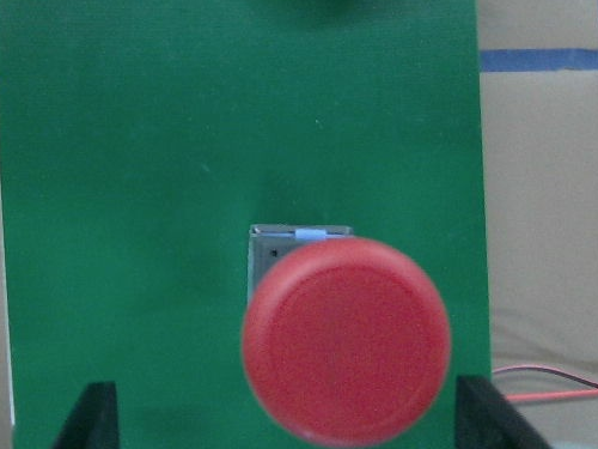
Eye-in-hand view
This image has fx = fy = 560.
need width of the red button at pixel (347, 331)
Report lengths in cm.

4.8

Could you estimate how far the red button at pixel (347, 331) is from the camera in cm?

12.3

